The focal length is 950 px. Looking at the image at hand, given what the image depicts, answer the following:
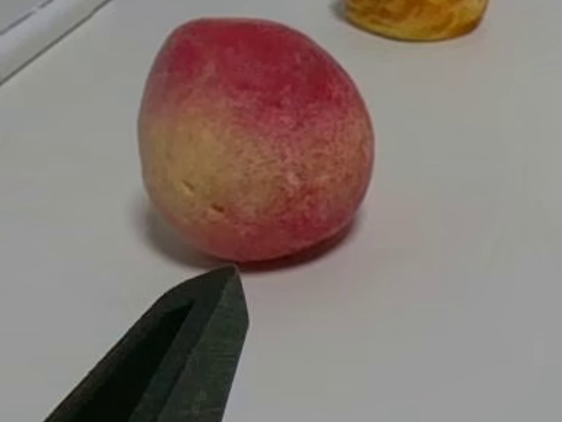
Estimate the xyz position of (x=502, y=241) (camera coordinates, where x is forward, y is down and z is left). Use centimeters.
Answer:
(34.0, 1.0, -8.0)

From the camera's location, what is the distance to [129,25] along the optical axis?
527 millimetres

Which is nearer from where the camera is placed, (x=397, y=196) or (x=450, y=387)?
(x=450, y=387)

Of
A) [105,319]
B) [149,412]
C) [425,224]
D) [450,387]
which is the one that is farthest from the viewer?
[425,224]

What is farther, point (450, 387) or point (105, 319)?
point (105, 319)

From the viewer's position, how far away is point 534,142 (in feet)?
1.330

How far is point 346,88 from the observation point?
1.046ft

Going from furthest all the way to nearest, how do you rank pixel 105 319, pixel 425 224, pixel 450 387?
pixel 425 224, pixel 105 319, pixel 450 387

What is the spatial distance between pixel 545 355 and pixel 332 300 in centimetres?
7.3

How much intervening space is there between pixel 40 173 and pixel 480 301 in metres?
0.183

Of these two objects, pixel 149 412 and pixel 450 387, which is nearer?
pixel 149 412

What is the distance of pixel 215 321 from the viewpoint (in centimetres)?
11.2

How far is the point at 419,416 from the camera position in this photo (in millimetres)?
266

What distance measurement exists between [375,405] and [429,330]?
1.51 inches

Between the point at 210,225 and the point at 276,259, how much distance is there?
0.035 m

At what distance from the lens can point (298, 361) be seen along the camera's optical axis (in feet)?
0.955

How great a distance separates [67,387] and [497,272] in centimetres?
14.1

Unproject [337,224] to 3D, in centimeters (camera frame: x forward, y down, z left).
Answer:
(32.0, 0.4, -1.9)

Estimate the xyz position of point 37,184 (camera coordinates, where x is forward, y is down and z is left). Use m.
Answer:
(0.391, -0.008, 0.087)

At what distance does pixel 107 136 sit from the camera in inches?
16.71

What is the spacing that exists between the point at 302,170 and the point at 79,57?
0.220 metres

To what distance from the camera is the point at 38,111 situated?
0.445m

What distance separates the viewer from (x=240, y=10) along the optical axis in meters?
0.544
